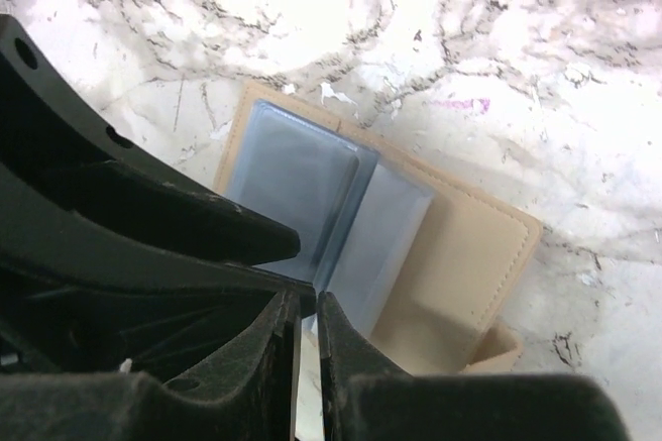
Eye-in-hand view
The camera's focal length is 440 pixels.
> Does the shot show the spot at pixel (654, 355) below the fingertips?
Yes.
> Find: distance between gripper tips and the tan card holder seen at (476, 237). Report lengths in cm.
Distance is 6.9 cm.
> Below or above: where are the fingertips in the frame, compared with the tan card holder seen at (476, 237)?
In the frame, the fingertips are below the tan card holder seen at (476, 237).
